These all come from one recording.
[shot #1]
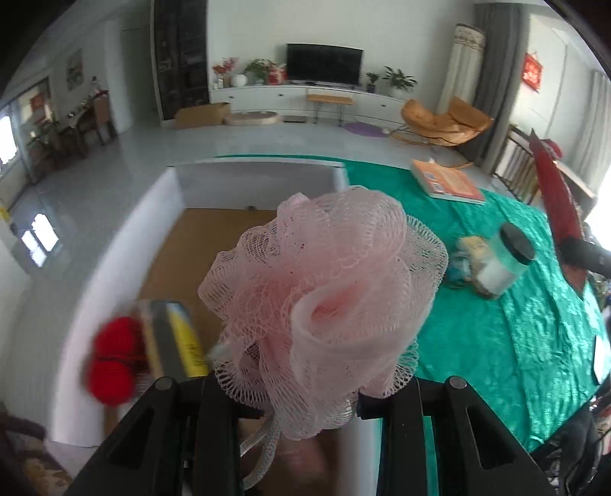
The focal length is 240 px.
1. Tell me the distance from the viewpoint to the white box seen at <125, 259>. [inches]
10.0
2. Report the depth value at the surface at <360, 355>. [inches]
2.4
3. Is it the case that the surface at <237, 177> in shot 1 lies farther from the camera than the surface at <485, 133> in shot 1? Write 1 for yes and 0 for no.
0
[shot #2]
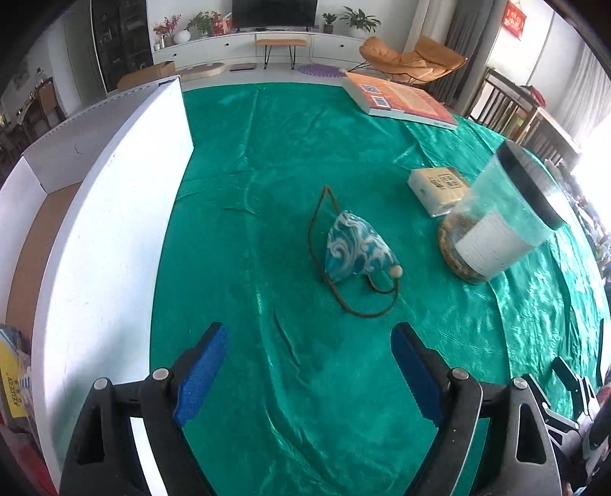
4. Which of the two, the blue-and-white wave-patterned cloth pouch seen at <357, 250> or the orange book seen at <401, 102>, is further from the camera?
orange book
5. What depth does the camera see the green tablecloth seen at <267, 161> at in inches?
9.4
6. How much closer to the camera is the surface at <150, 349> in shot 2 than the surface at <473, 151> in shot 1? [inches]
75.0
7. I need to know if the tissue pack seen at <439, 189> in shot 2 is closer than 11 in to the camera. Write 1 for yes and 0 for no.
1
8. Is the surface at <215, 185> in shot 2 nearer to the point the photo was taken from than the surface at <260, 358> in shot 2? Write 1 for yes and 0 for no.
0
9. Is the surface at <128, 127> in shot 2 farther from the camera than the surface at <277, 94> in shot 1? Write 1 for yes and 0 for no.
0
